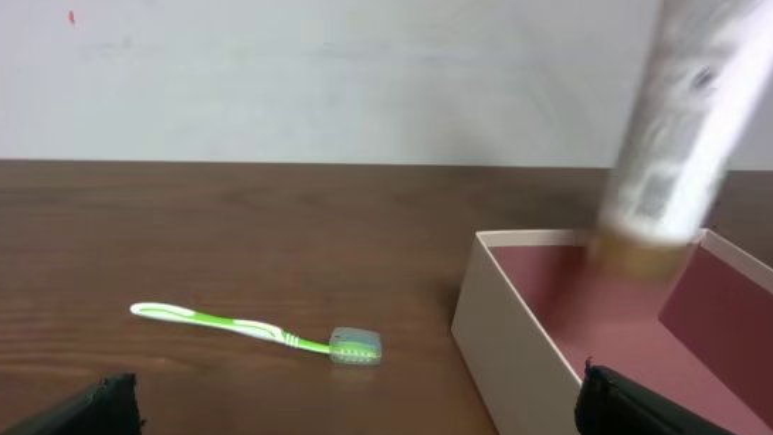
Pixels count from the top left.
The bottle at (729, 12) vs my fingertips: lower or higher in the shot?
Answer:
Higher
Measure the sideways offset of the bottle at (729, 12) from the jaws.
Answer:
16.6 cm right
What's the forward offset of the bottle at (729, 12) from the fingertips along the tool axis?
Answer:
Roughly 15.0 cm
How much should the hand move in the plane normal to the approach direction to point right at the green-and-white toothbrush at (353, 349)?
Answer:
0.4 cm right, then 14.2 cm down
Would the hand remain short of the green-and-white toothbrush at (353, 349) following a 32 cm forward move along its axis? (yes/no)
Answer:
No
